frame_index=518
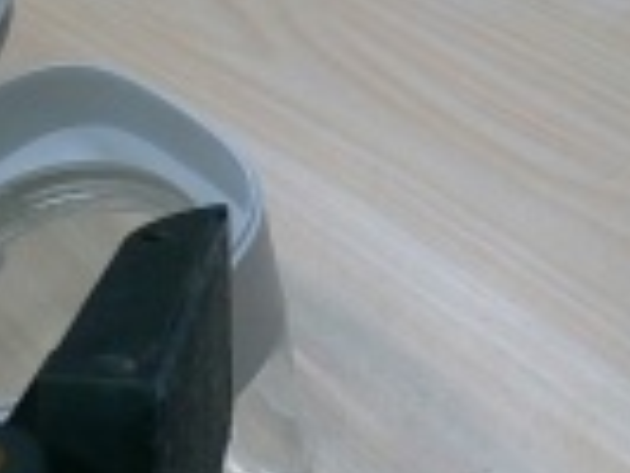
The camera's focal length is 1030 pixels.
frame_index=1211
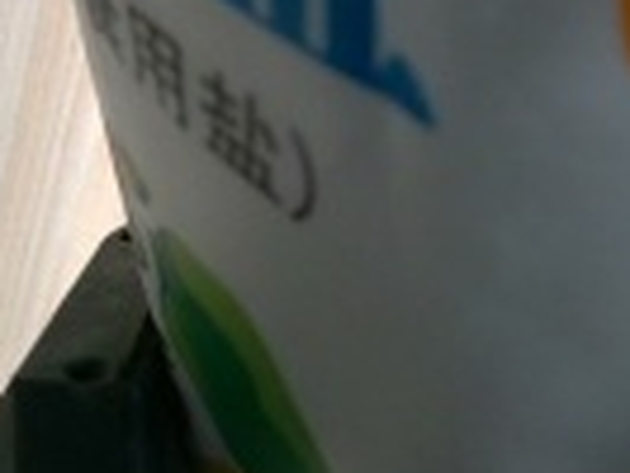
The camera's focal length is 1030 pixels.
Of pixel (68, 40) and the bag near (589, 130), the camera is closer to the bag near (589, 130).
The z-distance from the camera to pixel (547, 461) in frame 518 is 26.5 cm.
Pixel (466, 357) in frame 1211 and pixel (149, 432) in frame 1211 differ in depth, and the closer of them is pixel (466, 357) in frame 1211.
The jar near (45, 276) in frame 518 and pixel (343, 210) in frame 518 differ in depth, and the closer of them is the jar near (45, 276) in frame 518.
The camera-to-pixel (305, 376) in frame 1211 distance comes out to 6.3 cm.
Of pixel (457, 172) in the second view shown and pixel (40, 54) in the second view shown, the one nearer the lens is pixel (457, 172) in the second view shown.
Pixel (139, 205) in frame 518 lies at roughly 23.0 cm from the camera.
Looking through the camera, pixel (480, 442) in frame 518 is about 27.0 cm away.
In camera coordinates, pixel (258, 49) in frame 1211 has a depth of 5.0 cm.
